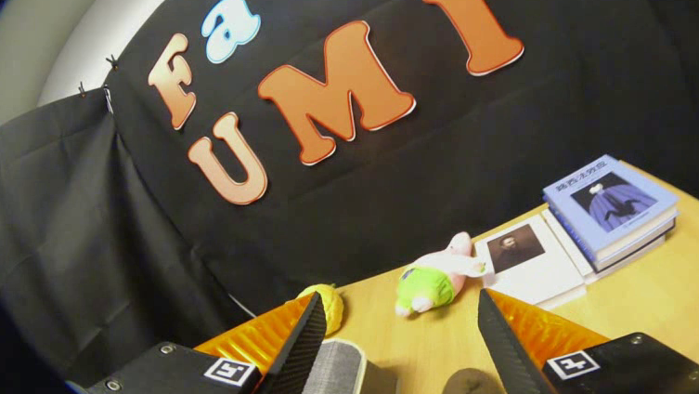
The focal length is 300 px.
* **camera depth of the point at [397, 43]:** 65.0 cm.
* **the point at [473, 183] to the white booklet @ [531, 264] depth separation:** 28.6 cm.
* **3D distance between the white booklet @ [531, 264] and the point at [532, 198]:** 33.6 cm.
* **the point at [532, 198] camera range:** 71.9 cm.
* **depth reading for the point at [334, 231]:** 93.6 cm.
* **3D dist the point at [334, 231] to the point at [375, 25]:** 68.2 cm.
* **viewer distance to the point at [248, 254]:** 109.9 cm.
